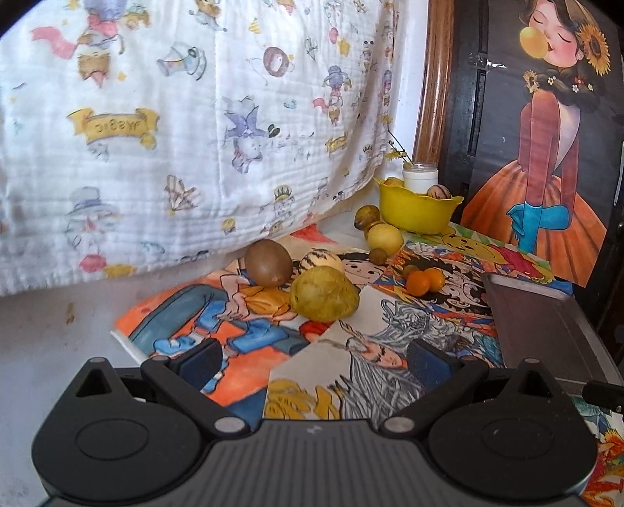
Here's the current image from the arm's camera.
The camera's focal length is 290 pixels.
The camera is separated from the patterned white cloth seen at <187, 129> by 19.8 cm.
The camera is separated from the painted girl seen at <546, 137> by 66.3 cm.
The camera is separated from the yellow apple seen at <385, 237> by 46.3 cm.
The camera is separated from pixel <447, 402> by 6.7 cm.
The camera is separated from the yellow-green pear seen at <324, 293> by 26.5 cm.
The camera is separated from the white jar seen at <420, 176> by 57.3 cm.
The straight-line distance between pixel <446, 246> and the brown kiwi seen at <268, 263> is 43.6 cm.
